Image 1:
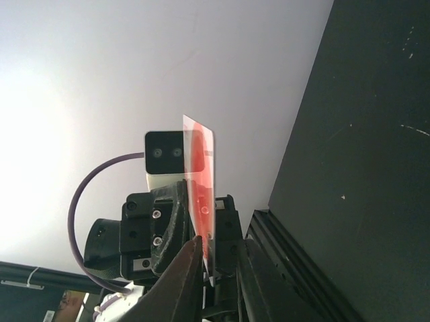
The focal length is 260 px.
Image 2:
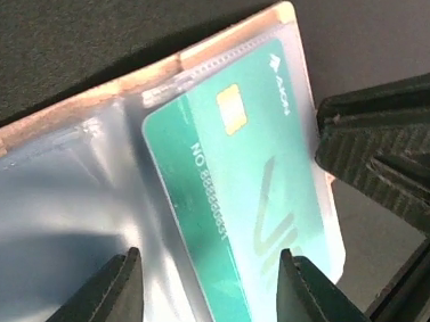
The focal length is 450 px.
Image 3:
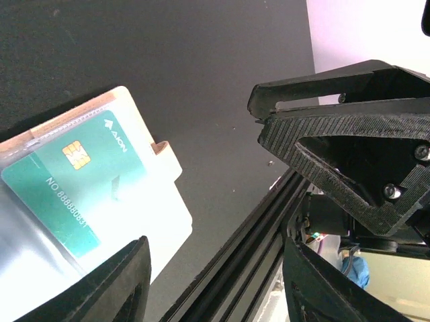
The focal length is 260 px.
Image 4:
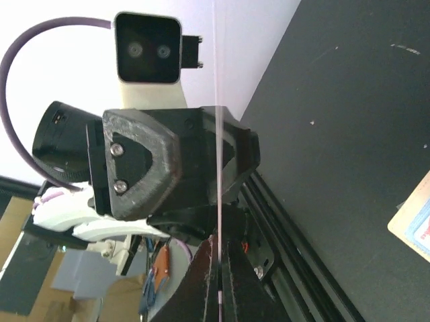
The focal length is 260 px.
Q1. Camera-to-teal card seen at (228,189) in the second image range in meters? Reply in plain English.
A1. Looks like 0.115 m.

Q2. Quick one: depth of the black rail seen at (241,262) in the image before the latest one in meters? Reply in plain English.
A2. Around 0.267 m.

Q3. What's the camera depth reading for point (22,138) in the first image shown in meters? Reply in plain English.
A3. Its depth is about 0.611 m.

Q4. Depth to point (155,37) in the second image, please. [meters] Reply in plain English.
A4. Roughly 0.105 m from the viewpoint.

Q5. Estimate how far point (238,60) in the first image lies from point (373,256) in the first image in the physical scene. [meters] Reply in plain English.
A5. My estimate is 0.498 m.

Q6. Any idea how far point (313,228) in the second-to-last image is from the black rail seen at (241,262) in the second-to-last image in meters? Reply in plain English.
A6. Close to 0.184 m.

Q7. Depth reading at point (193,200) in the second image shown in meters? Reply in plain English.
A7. About 0.108 m.

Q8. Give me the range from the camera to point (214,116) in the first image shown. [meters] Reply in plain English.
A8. It's 0.652 m away.

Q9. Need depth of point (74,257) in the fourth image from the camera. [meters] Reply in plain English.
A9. It's 3.265 m away.

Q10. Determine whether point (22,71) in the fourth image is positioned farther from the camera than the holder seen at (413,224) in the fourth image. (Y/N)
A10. Y

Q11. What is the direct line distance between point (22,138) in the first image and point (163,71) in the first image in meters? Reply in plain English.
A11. 0.366 m

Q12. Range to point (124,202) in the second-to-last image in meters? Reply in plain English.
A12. About 0.141 m.

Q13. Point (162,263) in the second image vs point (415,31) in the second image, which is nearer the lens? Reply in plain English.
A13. point (162,263) in the second image

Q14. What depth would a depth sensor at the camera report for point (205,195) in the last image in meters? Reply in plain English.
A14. Depth: 0.180 m.

